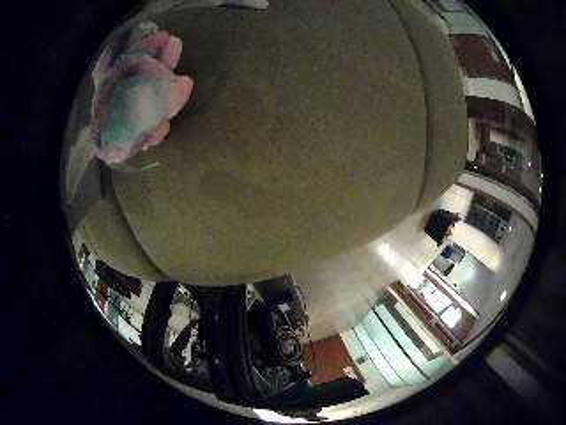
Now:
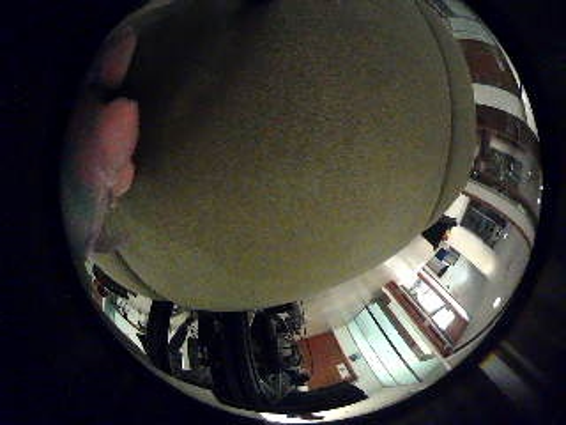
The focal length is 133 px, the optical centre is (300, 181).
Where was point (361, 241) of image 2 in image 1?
[339, 200]
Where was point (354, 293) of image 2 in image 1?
[359, 292]
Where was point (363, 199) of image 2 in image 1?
[331, 157]
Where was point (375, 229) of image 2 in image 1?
[351, 190]
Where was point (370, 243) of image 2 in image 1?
[349, 205]
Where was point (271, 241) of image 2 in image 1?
[260, 186]
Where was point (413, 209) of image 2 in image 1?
[390, 179]
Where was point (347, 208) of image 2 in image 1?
[318, 162]
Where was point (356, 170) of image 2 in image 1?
[320, 133]
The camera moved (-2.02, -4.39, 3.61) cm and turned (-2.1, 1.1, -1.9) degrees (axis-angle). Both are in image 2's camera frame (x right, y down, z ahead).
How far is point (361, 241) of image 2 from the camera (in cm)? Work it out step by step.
In image 1: (339, 200)
Lens distortion: too large to triangulate
Depth by eye ≈ 12.4 cm
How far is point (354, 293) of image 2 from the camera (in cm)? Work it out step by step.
In image 1: (359, 292)
Lens distortion: too large to triangulate
Depth by eye ≈ 139.4 cm
